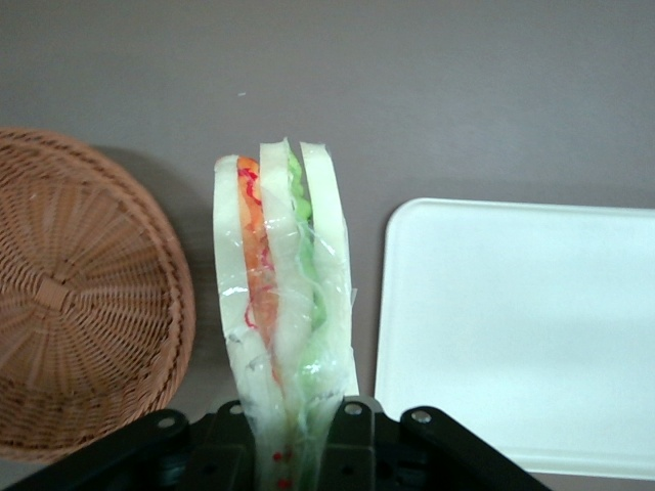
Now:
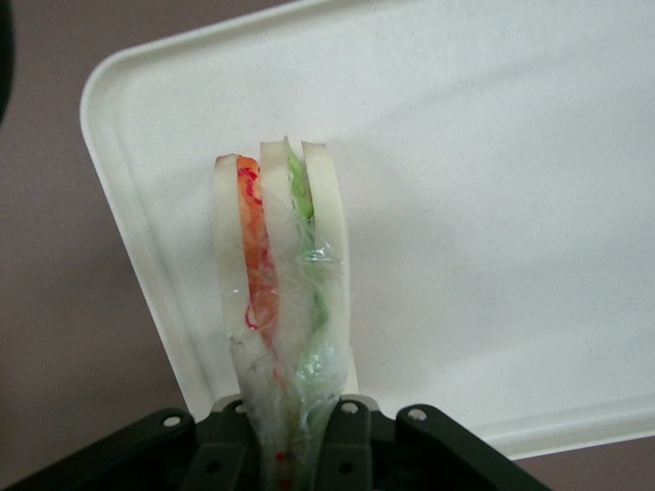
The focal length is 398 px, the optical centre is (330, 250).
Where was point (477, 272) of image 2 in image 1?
[558, 356]
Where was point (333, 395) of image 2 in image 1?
moved
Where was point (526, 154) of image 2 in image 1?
[602, 302]
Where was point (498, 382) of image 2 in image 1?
[551, 423]
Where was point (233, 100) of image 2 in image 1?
[465, 231]
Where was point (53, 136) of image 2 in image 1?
[361, 218]
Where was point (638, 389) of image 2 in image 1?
[628, 450]
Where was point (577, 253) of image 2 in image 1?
[614, 361]
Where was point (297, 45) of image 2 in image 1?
[507, 215]
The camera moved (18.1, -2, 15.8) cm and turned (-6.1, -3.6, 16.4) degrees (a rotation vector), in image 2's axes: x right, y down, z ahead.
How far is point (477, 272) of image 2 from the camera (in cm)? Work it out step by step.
Match in image 1: (558, 356)
Lens distortion: small
With the camera's turn undone = (558, 356) rotated by (6.1, 3.6, -16.4) degrees = (604, 242)
Shift in x = 604 − 477 = 127 px
Pixels from centre = 604 − 330 = 274 px
Depth = (focal length × move right − pixels from centre × move ahead) / shift = (398 × 18.1 − 274 × 15.8) / 127 = (7203.8 − 4329.2) / 127 = 2874.6 / 127 = 22.6 cm
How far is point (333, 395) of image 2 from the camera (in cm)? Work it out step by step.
Match in image 1: it moved, so can't triangulate
Depth ≈ 12.1 cm
